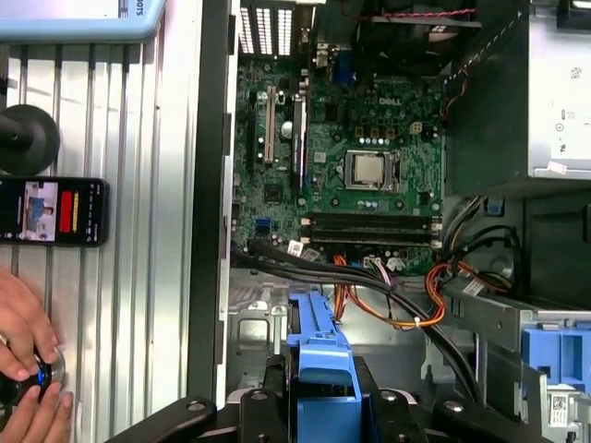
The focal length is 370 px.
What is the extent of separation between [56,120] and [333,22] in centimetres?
33.8

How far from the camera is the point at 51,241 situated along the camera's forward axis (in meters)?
0.413

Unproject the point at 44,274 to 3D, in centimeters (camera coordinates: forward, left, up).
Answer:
(42.3, 29.4, -5.7)

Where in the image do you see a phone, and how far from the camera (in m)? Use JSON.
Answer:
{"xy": [51, 210], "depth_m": 0.413}

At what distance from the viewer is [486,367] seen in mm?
323

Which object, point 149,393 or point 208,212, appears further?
point 149,393

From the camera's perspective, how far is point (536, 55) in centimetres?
29.0

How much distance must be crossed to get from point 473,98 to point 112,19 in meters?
0.397

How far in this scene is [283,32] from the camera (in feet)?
1.201

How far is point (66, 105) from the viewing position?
0.430 meters

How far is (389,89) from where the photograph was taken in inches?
16.82

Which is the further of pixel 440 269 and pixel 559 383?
pixel 440 269

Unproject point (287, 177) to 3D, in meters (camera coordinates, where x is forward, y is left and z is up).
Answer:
(0.419, 0.009, 0.056)

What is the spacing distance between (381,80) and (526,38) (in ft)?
0.525

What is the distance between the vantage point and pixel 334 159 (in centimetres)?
42.3

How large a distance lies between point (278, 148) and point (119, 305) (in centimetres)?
26.1

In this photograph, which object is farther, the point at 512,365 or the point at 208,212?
the point at 512,365

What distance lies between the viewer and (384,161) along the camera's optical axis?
418mm
